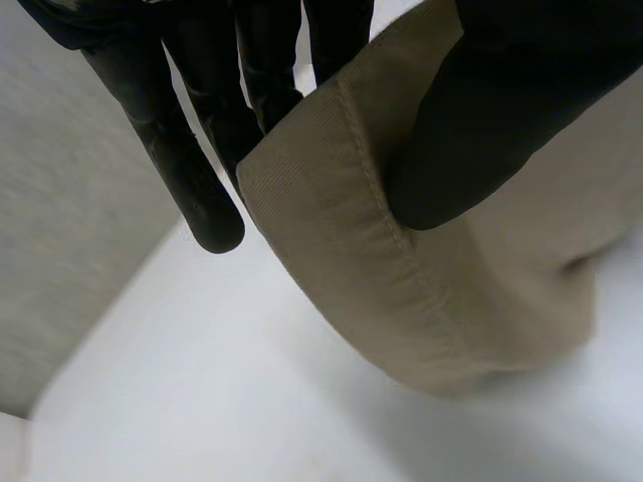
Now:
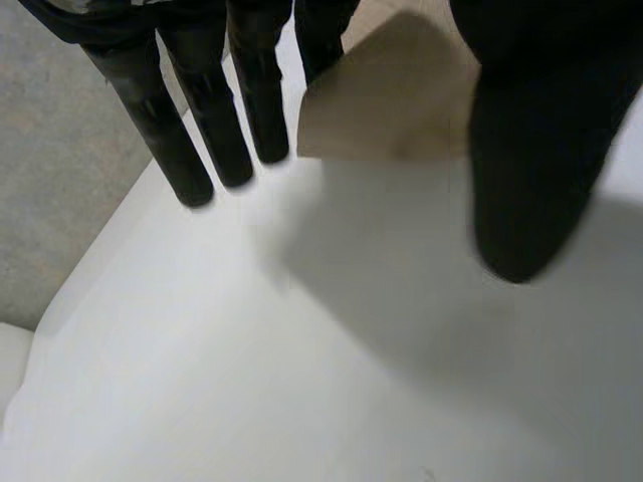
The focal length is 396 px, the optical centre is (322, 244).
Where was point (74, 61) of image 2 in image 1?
[87, 202]
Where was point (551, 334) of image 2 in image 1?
[356, 401]
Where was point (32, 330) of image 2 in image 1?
[24, 418]
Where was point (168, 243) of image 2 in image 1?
[168, 346]
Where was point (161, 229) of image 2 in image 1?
[159, 334]
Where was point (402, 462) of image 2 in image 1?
[304, 457]
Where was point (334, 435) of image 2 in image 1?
[277, 451]
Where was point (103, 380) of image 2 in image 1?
[125, 446]
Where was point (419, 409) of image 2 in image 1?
[312, 434]
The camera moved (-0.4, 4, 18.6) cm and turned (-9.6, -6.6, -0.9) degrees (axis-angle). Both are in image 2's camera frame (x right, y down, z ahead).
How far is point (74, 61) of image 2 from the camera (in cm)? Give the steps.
Same point in image 1: (87, 202)
Lens distortion: small
With the camera's turn undone = (87, 202) rotated by (9.6, 6.6, 0.9) degrees = (140, 134)
Shift in y = 134 - 61 = 73 px
Pixels from centre = 134 - 244 = -110 px
Depth = (focal length * move down - pixels from centre * move ahead) / shift = (396 * 4 - (-110) * 18.6) / 73 = (1584 - (-2046)) / 73 = 3630 / 73 = 49.7 cm
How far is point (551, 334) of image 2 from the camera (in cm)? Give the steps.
Same point in image 1: (356, 401)
Lens distortion: small
With the camera's turn undone = (356, 401) rotated by (9.6, 6.6, 0.9) degrees = (398, 331)
Shift in x = 398 - 551 = -153 px
Pixels from centre = 398 - 322 = 76 px
Depth = (focal length * move right - pixels from centre * move ahead) / shift = (396 * (-0.4) - 76 * 18.6) / (-153) = (-158.4 - 1413.6) / (-153) = -1572 / (-153) = 10.3 cm
